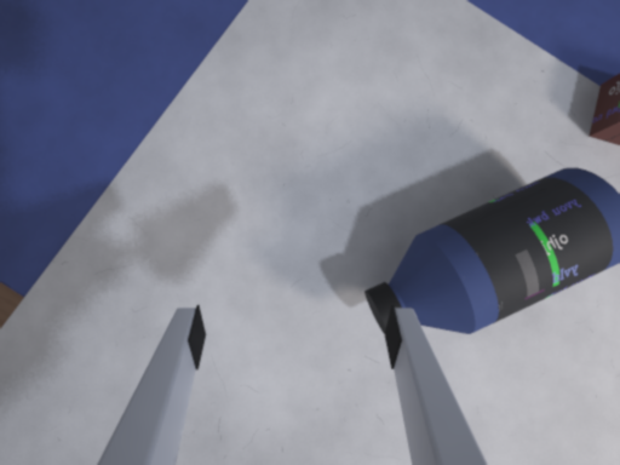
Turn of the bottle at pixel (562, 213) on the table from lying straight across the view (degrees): 24
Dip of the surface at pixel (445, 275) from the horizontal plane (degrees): 38
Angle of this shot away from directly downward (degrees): 6
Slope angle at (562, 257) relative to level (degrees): 16
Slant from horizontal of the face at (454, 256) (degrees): 28
